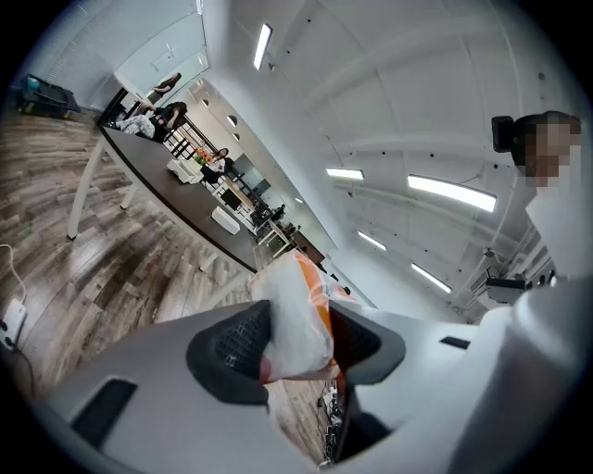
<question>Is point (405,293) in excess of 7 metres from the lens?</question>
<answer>no</answer>
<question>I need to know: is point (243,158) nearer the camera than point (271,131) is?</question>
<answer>no</answer>
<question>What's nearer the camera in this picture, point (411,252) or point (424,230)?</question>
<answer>point (424,230)</answer>
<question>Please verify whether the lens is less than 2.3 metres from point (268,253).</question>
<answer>no</answer>
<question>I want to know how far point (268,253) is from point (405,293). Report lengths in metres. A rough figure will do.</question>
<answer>4.8 metres</answer>
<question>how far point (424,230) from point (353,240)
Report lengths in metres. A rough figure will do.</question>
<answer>3.5 metres</answer>
